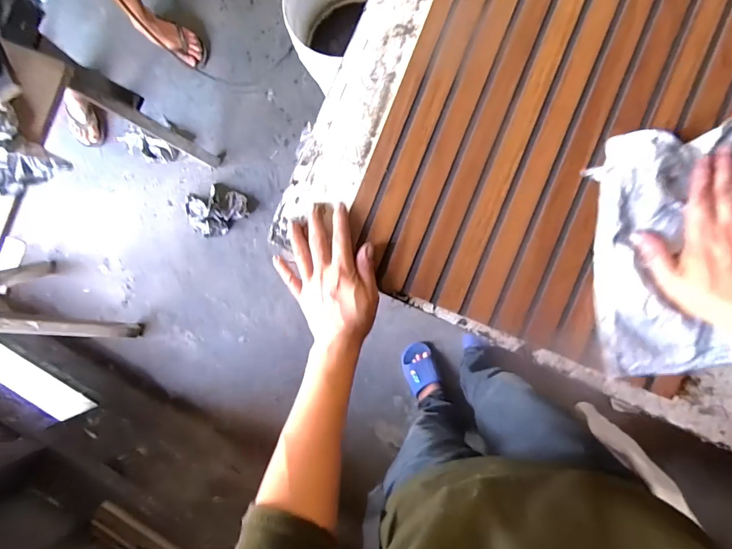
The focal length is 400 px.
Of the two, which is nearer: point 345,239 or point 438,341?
point 345,239

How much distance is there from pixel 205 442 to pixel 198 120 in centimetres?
104.2

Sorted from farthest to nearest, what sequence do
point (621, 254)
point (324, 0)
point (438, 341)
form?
point (438, 341), point (324, 0), point (621, 254)

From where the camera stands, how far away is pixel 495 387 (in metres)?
0.795

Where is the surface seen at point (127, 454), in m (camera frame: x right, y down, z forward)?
(-0.627, 0.473, 1.035)

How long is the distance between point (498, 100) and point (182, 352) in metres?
1.262

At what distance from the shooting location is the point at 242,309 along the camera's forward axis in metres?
1.308

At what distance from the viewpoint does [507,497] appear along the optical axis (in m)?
0.352

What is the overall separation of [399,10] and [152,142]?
119.9cm

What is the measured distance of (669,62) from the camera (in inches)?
15.88

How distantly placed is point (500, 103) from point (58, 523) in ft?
3.923

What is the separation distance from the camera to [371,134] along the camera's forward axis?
450mm

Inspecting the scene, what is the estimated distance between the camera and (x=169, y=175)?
1.350 metres

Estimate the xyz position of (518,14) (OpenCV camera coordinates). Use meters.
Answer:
(0.160, -0.276, 0.419)

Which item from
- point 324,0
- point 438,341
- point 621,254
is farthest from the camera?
point 438,341

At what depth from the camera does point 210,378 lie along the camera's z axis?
1292 millimetres

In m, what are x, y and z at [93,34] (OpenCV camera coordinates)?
(-1.003, -0.883, 1.412)

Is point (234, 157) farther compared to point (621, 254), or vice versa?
point (234, 157)

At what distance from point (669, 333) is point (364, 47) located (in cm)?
43.8

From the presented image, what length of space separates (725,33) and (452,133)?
278mm

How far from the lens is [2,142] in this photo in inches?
29.08

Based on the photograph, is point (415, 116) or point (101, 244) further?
point (101, 244)

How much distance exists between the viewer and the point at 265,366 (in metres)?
1.270
